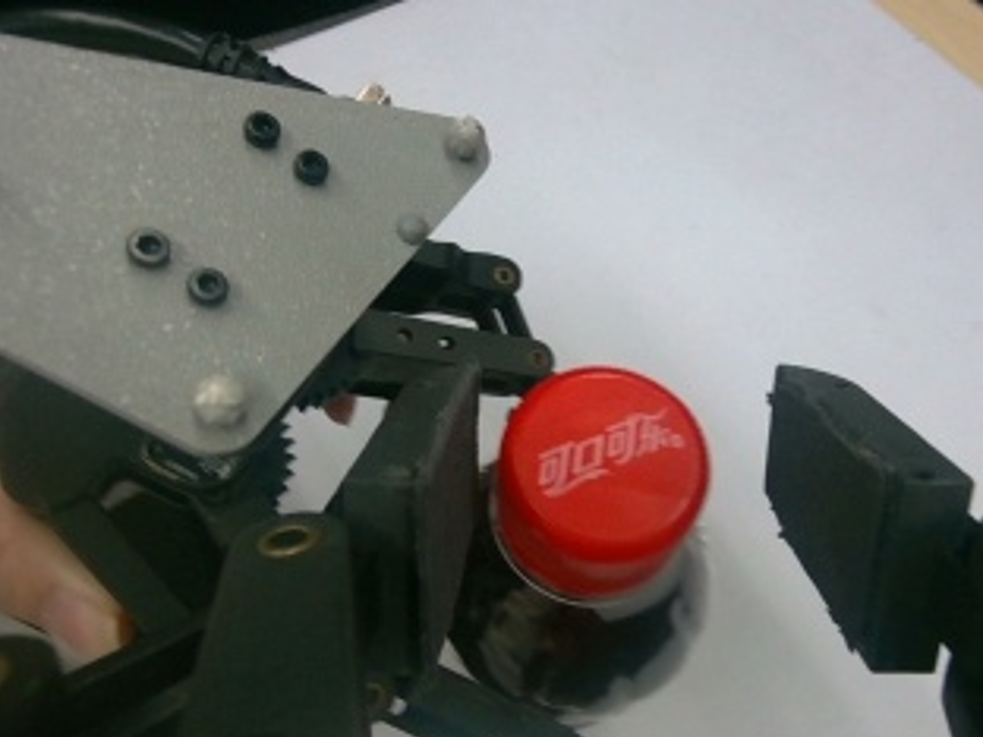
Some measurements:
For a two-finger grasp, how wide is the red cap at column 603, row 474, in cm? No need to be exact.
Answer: The red cap at column 603, row 474: about 3 centimeters.
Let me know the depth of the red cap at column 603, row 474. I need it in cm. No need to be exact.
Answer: Its depth is about 9 centimeters.
